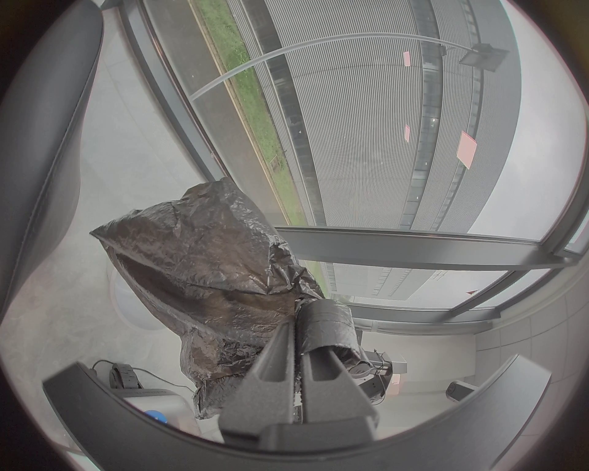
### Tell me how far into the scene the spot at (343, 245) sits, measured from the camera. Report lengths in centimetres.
Depth: 72.9 centimetres.

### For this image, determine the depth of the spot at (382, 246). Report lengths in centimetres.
The depth is 68.0 centimetres.

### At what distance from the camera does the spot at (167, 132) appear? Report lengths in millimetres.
428 millimetres from the camera.

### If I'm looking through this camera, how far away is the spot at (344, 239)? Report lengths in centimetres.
Around 74.3 centimetres.

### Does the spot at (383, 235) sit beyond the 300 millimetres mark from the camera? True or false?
True

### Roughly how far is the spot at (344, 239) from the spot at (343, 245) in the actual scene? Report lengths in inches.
That's roughly 1.2 inches.

